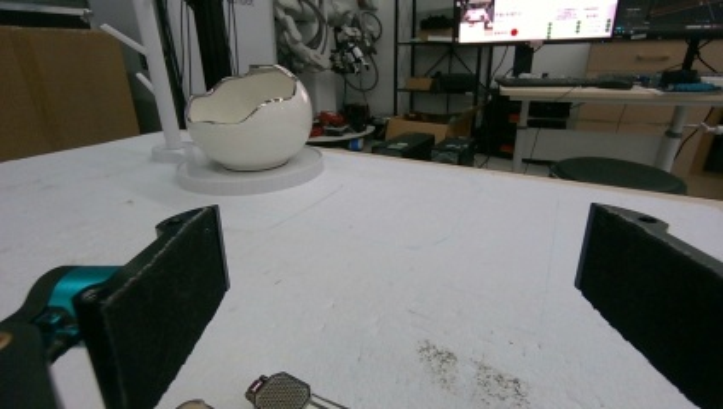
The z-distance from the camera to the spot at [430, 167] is 442 millimeters.
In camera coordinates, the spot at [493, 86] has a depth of 2922 millimeters.
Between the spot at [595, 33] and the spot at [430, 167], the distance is 1418 millimeters.
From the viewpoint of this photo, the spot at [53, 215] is 333 millimeters away.
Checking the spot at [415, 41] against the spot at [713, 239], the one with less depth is the spot at [713, 239].
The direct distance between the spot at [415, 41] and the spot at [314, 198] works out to 2990 millimeters.
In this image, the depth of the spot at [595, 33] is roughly 1418 millimeters.
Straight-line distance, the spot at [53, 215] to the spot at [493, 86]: 3058 millimeters.
